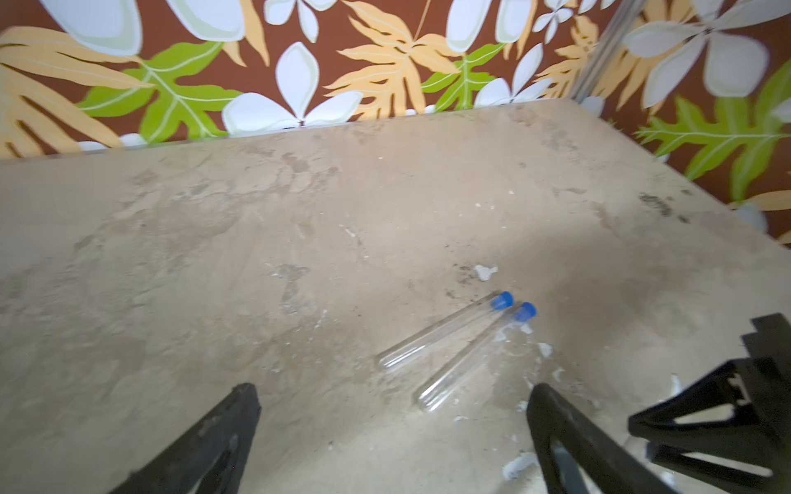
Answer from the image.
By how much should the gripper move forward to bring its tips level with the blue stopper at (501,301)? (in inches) 7.0
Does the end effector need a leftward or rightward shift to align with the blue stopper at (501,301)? right
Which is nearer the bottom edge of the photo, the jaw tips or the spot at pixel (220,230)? the jaw tips
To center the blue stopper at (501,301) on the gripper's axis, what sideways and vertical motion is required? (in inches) right 4.6, then down 3.9
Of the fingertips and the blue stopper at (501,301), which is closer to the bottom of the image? the fingertips
